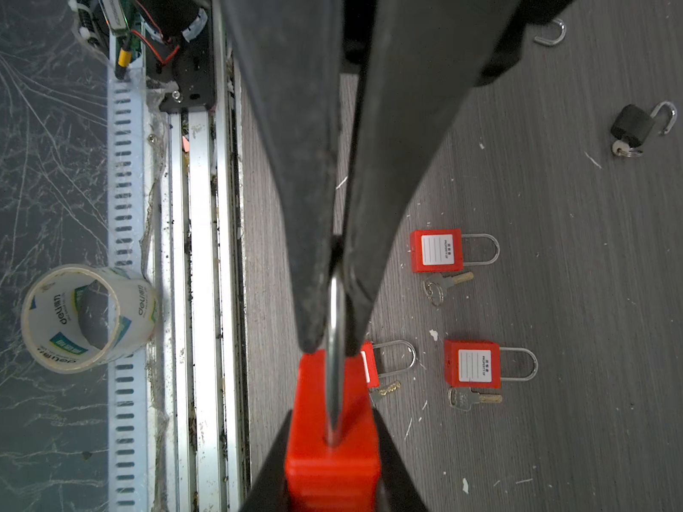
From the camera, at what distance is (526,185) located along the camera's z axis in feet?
1.018

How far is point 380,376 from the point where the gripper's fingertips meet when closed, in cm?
20.0

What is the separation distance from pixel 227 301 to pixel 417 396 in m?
0.213

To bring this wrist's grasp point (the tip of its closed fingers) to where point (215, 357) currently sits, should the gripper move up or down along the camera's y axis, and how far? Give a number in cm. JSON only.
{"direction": "down", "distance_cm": 4.6}

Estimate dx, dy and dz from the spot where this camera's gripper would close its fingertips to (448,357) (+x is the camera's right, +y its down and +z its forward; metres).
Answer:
(0.108, 0.041, 0.187)

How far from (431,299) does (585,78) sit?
28.4 cm

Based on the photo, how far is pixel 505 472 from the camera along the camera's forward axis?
0.930 ft

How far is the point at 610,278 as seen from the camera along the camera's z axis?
30.3cm

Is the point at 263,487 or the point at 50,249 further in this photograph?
the point at 50,249

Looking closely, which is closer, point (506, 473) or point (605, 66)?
point (506, 473)

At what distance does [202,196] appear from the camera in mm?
303

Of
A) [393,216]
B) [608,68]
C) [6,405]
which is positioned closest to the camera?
[393,216]

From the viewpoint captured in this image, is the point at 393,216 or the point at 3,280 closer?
the point at 393,216

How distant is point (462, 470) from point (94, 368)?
0.378m

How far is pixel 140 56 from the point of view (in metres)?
0.312

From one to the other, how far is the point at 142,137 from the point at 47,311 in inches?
7.22

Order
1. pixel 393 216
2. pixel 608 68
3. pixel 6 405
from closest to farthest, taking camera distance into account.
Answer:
pixel 393 216 → pixel 6 405 → pixel 608 68

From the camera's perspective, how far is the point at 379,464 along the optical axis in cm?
6.6

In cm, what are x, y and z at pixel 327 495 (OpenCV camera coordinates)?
(-0.3, 5.1, 6.5)

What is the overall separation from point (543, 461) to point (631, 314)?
0.540 ft

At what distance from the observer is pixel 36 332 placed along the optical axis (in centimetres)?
24.0

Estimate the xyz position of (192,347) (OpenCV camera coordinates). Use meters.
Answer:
(-0.155, 0.090, 0.293)

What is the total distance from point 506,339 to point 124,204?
1.370 ft

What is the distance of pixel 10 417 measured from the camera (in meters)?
0.273

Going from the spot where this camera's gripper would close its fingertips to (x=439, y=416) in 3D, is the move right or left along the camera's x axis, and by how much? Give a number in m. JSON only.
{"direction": "right", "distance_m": 0.101}

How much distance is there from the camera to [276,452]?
0.238ft

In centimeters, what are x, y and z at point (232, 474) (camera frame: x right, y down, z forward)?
(-10.8, 20.1, 27.7)
